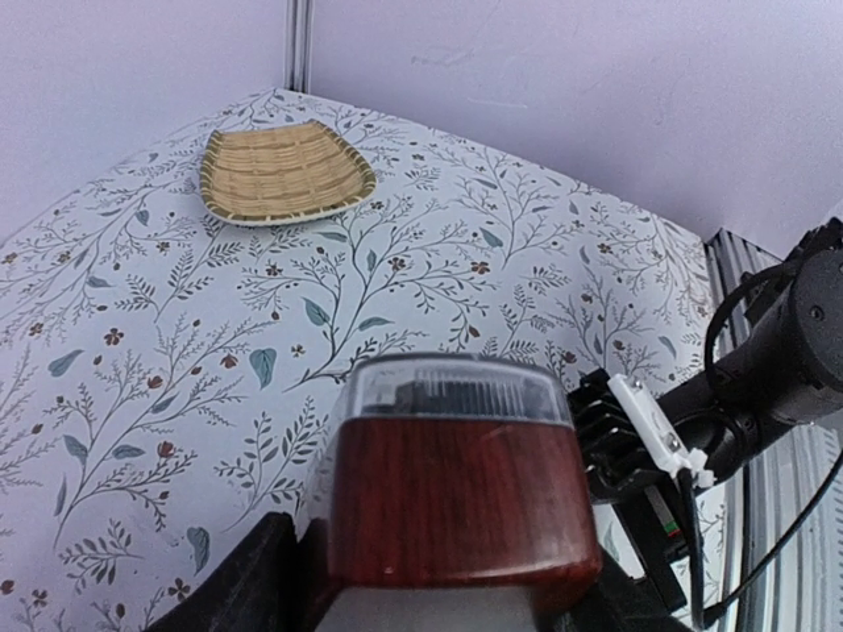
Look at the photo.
Where should a text box go to avoid covering the tray seen at (281, 174), right or left? -> right
If the tray seen at (281, 174) swapped spots with whatever lies at the centre of the frame, would the tray seen at (281, 174) head right or left? -> right
